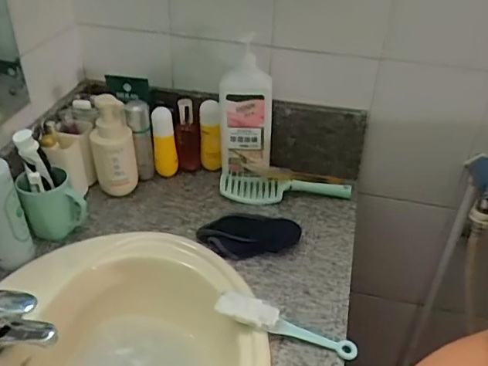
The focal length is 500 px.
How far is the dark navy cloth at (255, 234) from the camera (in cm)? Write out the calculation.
Edges: (196, 236), (300, 236)
Real size parallel to the image plane ≈ 18.2 cm
Apparent size = 300 − 196 = 104 px
Depth = focal length × real size / apparent size = 500 × 18.2 / 104 = 87.5 cm
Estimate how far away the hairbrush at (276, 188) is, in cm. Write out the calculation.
Edges: (219, 185), (350, 198)
Real size parallel to the image plane ≈ 26.1 cm
Apparent size = √((350 − 219)² + (198 − 185)²) = 132 px
Depth = focal length × real size / apparent size = 500 × 26.1 / 132 = 98.9 cm
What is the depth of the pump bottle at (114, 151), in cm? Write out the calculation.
Edges: (103, 93), (122, 196)
Real size parallel to the image plane ≈ 20.1 cm
Apparent size = √((122 − 103)² + (196 − 93)²) = 105 px
Depth = focal length × real size / apparent size = 500 × 20.1 / 105 = 95.7 cm
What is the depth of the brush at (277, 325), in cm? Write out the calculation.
Edges: (218, 299), (358, 350)
Real size parallel to the image plane ≈ 21.7 cm
Apparent size = √((358 − 218)² + (350 − 299)²) = 149 px
Depth = focal length × real size / apparent size = 500 × 21.7 / 149 = 72.8 cm
